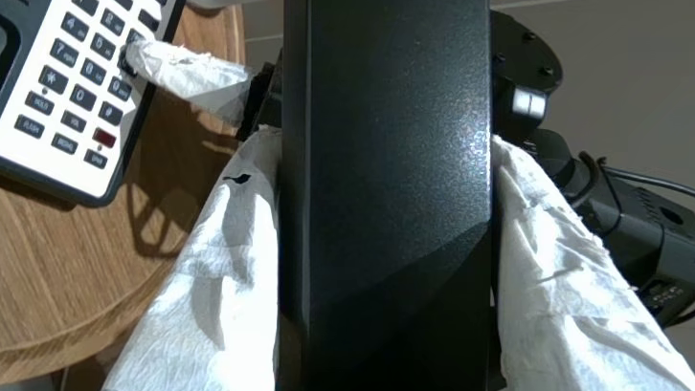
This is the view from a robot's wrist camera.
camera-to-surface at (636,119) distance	92.3 cm
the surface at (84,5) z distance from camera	31.6 cm
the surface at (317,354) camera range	9.4 cm
